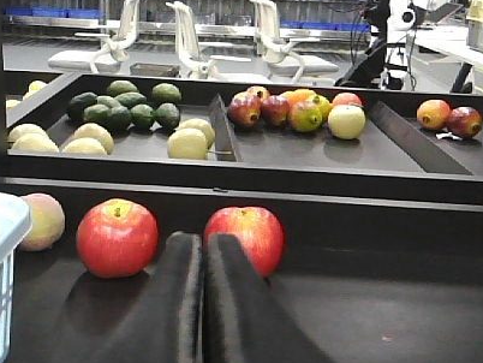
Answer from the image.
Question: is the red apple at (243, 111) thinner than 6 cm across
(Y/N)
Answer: N

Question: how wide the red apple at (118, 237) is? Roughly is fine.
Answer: 10 cm

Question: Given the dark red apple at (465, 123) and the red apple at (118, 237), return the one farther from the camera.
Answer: the dark red apple

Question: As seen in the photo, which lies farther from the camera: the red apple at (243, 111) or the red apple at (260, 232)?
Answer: the red apple at (243, 111)

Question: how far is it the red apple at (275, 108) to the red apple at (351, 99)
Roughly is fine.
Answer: 21 cm

